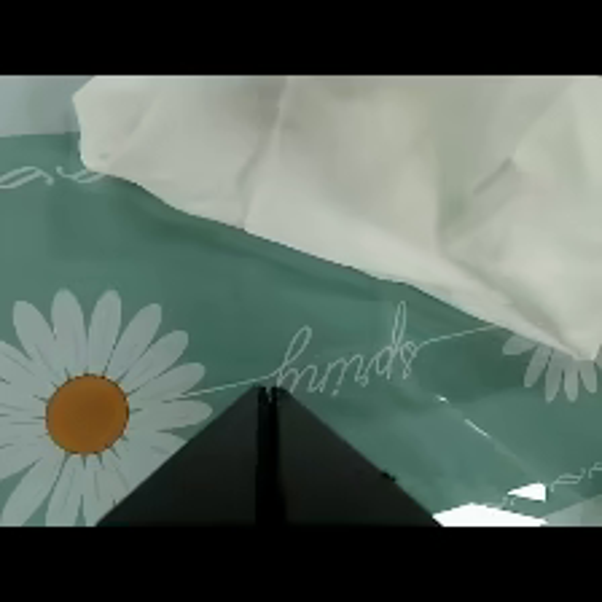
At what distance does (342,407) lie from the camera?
14.30 inches

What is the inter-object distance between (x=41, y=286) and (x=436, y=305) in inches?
8.82

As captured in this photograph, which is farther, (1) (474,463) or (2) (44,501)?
(1) (474,463)

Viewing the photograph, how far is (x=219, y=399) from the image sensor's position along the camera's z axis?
0.333 metres

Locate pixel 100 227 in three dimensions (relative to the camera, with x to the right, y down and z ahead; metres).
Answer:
(-0.085, -0.040, 0.307)

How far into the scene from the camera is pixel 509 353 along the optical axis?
1.357 ft

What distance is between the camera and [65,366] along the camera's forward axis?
30.1 centimetres

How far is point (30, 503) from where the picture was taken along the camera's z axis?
0.295m

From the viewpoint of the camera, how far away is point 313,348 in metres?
0.355

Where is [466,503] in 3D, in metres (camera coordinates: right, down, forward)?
(0.116, 0.120, 0.401)

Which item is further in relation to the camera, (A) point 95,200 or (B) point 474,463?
(B) point 474,463

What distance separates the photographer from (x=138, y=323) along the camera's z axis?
1.035ft

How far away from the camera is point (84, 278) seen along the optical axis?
304 mm

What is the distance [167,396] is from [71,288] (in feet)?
0.230

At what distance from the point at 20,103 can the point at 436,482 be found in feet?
1.007

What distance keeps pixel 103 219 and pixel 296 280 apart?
10.6cm

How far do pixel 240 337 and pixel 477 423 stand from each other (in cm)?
16.8

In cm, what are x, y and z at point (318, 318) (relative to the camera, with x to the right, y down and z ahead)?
(2.1, 0.4, 35.6)

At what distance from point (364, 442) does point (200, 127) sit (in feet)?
0.637

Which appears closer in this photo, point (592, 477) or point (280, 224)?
point (280, 224)

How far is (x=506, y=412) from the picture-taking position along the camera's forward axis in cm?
41.4
